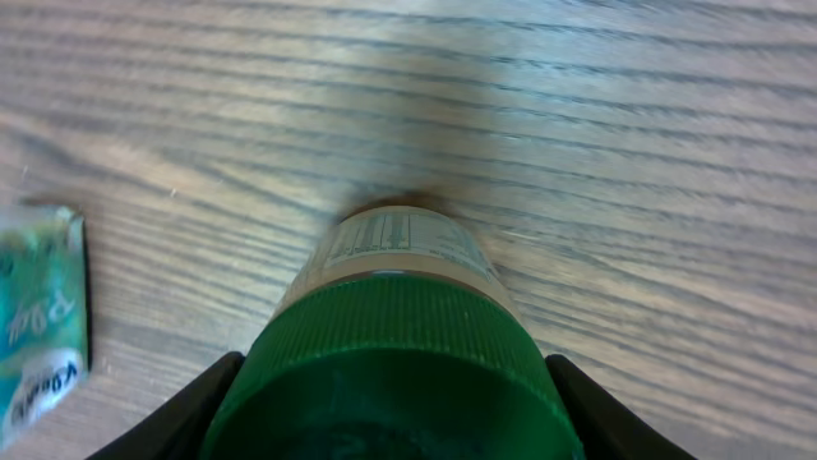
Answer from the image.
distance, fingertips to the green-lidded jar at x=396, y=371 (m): 0.038
